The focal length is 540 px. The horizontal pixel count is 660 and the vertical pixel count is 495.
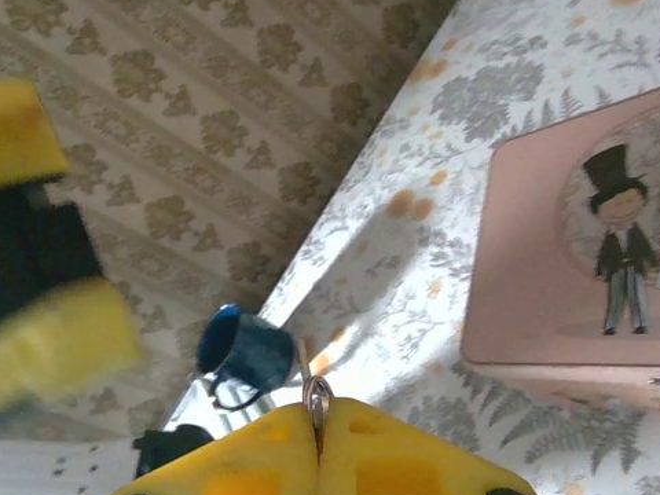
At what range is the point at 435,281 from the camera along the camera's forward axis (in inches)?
20.57

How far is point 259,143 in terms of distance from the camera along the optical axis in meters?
0.763

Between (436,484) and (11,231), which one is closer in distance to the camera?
(436,484)

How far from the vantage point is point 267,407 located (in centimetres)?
62.5

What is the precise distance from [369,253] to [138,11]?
1.357ft

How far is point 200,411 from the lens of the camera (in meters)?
0.749

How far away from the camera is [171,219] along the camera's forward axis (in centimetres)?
74.3

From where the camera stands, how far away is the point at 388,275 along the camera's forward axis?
579 millimetres

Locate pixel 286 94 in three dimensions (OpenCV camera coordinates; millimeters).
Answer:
(-62, -219, 759)

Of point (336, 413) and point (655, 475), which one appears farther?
point (655, 475)

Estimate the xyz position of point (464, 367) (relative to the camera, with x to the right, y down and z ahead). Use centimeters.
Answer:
(11.1, 9.9, 45.2)

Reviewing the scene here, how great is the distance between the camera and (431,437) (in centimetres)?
7.8

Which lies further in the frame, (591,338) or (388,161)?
(388,161)

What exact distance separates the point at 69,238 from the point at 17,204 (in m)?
0.024

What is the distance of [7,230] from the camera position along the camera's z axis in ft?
0.672

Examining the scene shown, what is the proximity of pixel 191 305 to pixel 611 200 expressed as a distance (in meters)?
0.611

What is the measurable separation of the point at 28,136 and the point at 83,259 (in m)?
0.068
